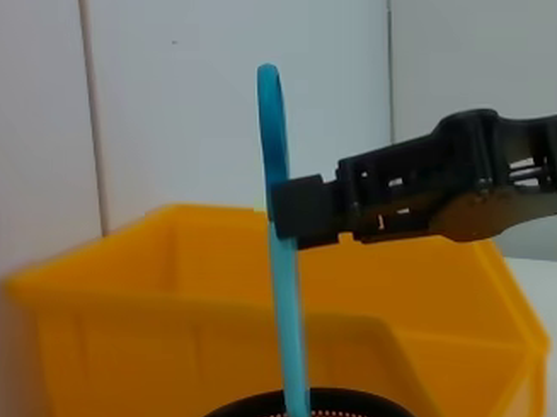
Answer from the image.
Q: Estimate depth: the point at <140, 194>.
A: About 575mm.
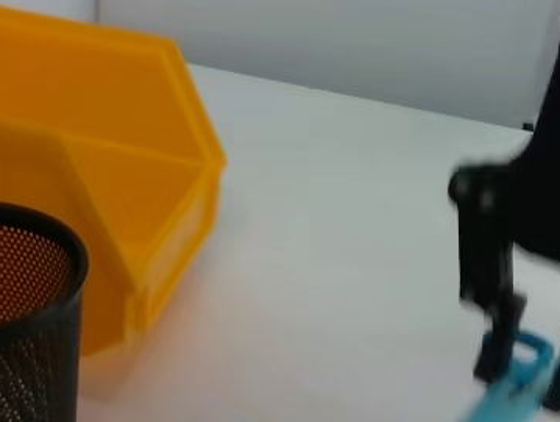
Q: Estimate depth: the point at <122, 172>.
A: About 511mm.
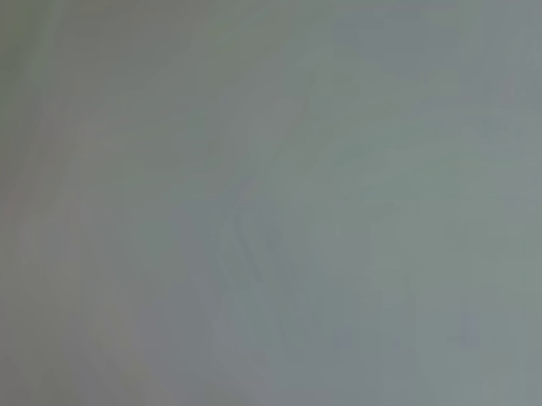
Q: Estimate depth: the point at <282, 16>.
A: About 255mm.
